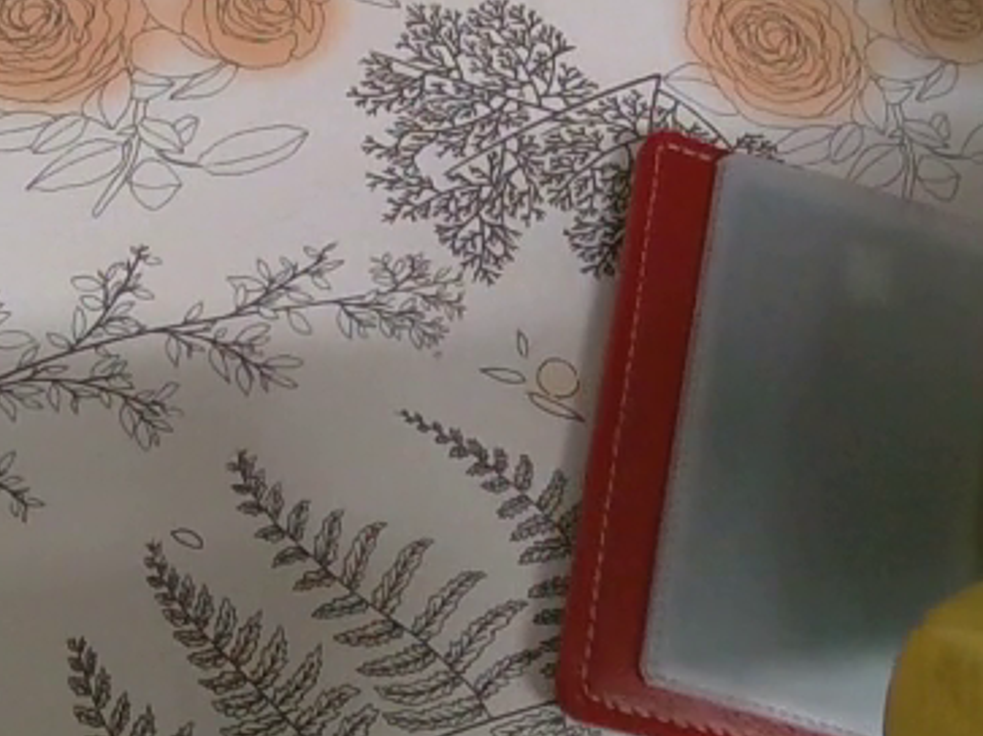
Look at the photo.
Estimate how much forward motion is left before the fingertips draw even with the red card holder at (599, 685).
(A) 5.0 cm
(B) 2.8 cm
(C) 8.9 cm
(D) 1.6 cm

A

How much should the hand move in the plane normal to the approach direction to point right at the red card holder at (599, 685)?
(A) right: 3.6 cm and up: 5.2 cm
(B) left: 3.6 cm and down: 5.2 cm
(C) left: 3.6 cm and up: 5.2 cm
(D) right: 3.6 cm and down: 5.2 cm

D

